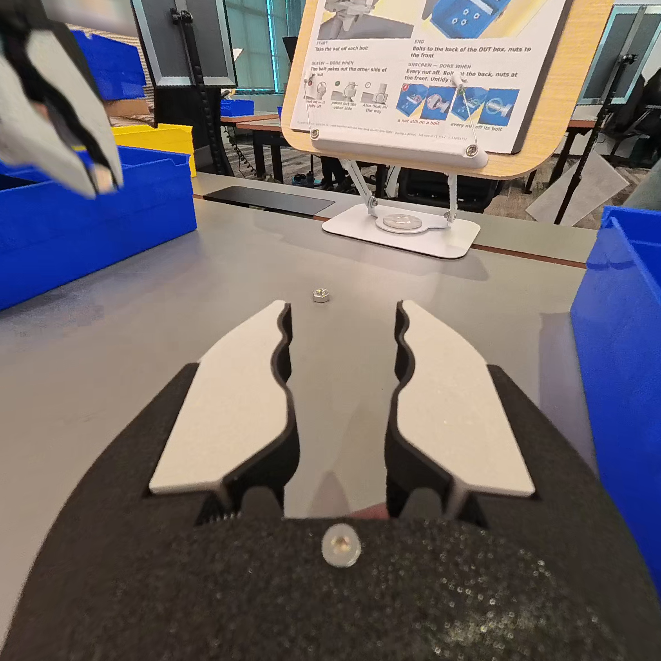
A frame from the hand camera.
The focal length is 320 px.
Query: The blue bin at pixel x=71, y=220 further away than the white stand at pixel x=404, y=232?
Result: No.
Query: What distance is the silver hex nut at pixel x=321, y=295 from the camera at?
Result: Roughly 34.1 centimetres.
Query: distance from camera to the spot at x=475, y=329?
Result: Roughly 29.5 centimetres.
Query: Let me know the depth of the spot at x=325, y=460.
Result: Roughly 19.4 centimetres.
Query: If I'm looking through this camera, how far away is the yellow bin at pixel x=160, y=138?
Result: Roughly 66.8 centimetres.
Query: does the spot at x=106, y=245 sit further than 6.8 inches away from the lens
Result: Yes.
